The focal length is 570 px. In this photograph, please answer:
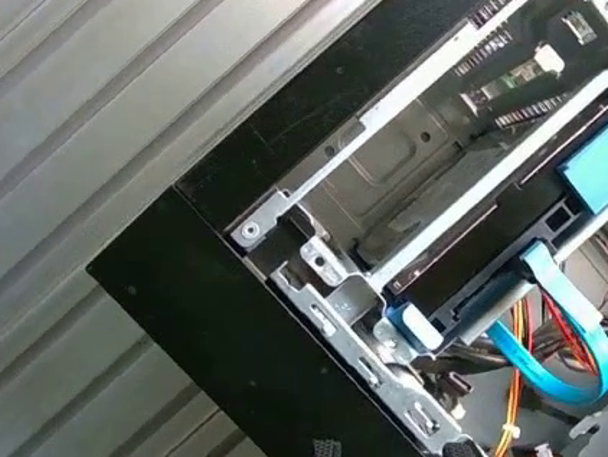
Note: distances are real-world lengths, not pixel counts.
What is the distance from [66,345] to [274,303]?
227mm

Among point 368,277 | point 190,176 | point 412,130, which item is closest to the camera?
point 190,176

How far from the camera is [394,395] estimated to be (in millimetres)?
174

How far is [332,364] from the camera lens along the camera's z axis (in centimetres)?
16.9

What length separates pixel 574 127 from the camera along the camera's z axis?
18.4 cm

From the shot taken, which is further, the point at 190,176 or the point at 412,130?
the point at 412,130

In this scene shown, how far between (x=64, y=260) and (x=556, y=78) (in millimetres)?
280

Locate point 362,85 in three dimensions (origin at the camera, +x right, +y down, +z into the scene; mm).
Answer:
(17, -41, 163)

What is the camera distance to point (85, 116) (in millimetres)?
337

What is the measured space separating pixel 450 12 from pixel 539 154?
2.27 inches

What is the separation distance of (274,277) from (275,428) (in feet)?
0.149

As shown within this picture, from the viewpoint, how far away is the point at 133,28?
1.094ft

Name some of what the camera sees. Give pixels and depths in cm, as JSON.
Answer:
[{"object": "disk", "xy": [502, 244], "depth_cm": 18.7}]

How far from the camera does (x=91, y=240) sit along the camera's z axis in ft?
1.122

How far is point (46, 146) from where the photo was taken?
338mm

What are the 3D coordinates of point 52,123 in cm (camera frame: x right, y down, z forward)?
(-14.1, -5.9, 33.7)

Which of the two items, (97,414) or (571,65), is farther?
(97,414)

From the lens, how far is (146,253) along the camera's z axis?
166mm
